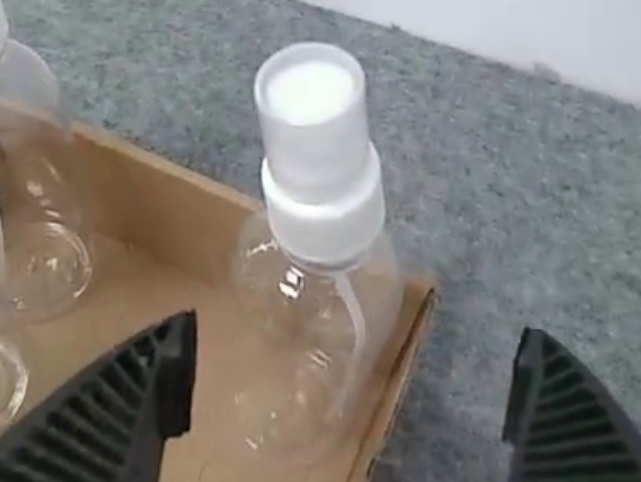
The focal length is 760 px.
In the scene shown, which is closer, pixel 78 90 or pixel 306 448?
pixel 306 448

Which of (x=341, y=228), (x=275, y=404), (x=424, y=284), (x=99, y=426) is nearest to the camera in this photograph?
(x=99, y=426)

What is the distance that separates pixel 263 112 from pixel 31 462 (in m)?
0.07

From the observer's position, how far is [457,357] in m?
0.28

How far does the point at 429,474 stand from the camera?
0.820 feet

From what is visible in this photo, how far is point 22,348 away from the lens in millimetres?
249

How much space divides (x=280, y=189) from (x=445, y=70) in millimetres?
233

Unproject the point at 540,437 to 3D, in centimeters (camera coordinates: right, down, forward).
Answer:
(2.8, 2.5, 10.2)

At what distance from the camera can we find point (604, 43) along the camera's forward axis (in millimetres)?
345

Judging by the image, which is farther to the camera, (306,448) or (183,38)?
(183,38)

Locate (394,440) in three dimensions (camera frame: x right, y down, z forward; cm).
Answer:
(2.4, 6.4, 25.4)

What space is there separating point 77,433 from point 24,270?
183 millimetres

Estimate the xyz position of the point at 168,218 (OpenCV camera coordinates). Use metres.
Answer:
(-0.050, -0.007, 0.250)

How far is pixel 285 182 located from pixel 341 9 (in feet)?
0.82

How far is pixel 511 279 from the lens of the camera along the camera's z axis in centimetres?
29.8

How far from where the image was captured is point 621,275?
1.006 feet

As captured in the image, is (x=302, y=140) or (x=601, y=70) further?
(x=601, y=70)

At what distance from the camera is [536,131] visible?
13.57 inches

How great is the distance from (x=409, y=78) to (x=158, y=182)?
0.16m

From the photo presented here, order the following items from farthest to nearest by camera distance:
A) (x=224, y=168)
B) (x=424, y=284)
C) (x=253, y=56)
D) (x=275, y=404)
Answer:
1. (x=253, y=56)
2. (x=224, y=168)
3. (x=275, y=404)
4. (x=424, y=284)

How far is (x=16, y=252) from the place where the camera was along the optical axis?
0.26 meters

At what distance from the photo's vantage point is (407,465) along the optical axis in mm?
250

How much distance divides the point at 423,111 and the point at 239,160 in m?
0.09
